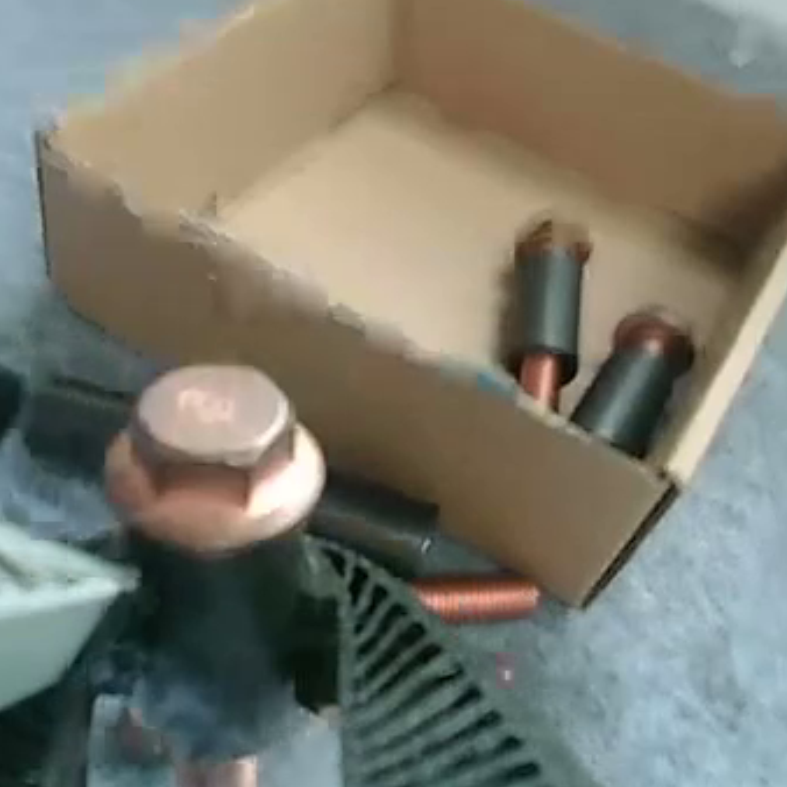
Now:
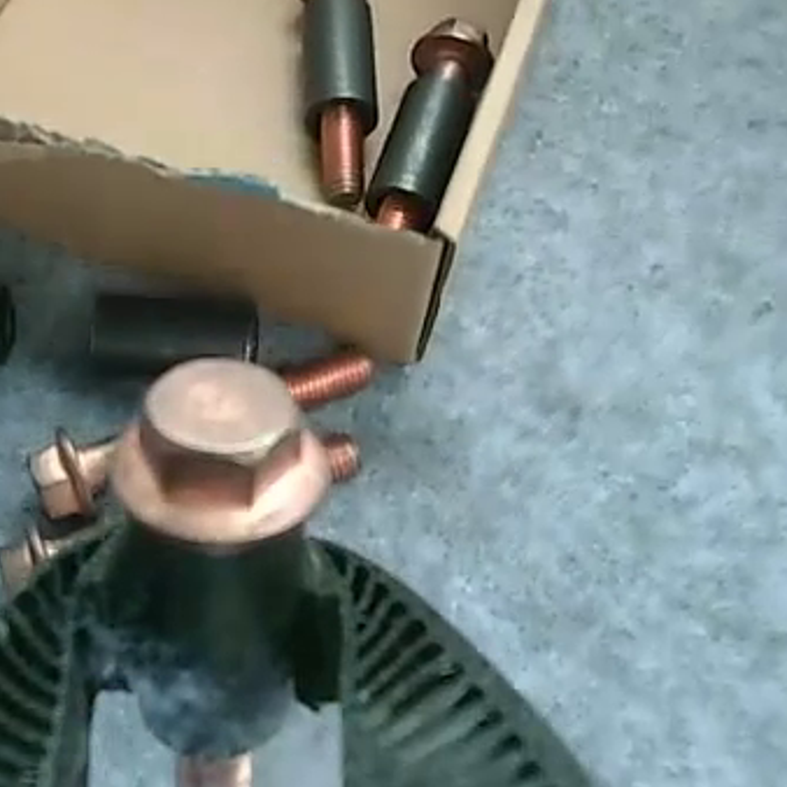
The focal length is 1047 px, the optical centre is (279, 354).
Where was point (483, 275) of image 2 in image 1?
[653, 549]
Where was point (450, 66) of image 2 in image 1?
[655, 344]
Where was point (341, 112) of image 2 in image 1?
[544, 357]
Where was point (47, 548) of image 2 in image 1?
hidden
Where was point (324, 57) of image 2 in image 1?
[534, 307]
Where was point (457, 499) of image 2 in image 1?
[605, 759]
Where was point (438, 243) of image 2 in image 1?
[661, 481]
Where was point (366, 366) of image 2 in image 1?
[534, 596]
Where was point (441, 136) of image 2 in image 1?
[640, 403]
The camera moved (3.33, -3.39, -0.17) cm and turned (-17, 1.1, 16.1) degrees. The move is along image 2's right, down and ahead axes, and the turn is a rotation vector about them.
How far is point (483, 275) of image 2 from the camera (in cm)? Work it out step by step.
Same point in image 1: (653, 549)
Lens distortion: small
Corrected for the turn = (653, 549) rotated by (17, -1.1, -16.1) degrees = (628, 131)
Disparity in x = 628 - 483 = 145 px
Pixels from centre = 628 - 279 = 349 px
Depth = (focal length * move right - pixels from centre * move ahead) / disparity = (1047 * 3.33 - 349 * (-0.17)) / 145 = (3486.51 - (-59.33)) / 145 = 3545.84 / 145 = 24.5 cm
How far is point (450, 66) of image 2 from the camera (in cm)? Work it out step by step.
Same point in image 1: (655, 344)
Lens distortion: small
Corrected for the turn = (655, 344) rotated by (17, -1.1, -16.1) degrees = (592, -82)
Disparity in y = -82 - 66 = -148 px
Pixels from centre = -82 - 354 = -436 px
Depth = (focal length * move down - pixels from centre * move ahead) / disparity = (1047 * (-3.39) - (-436) * (-0.17)) / (-148) = (-3549.33 - 74.12) / (-148) = -3623.45 / (-148) = 24.5 cm
